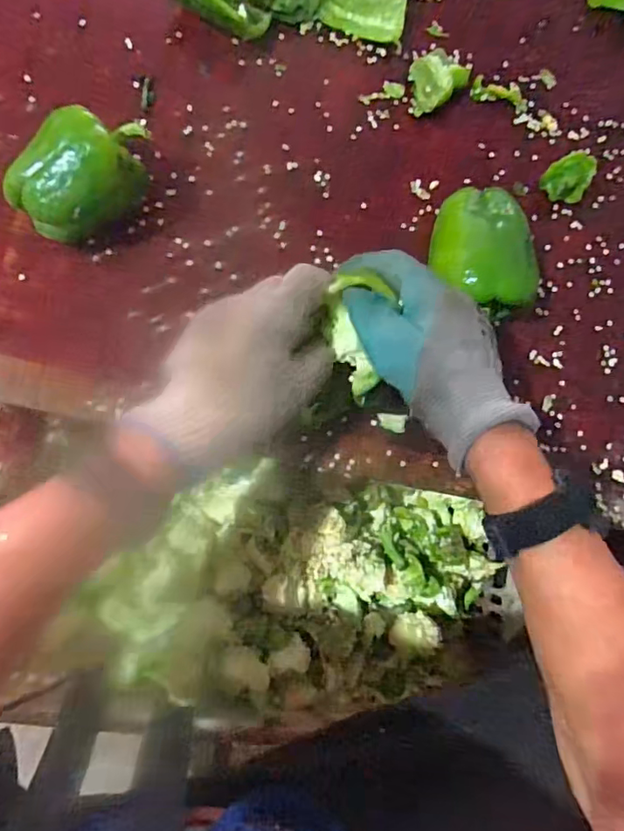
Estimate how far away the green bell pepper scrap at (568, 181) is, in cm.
44.9
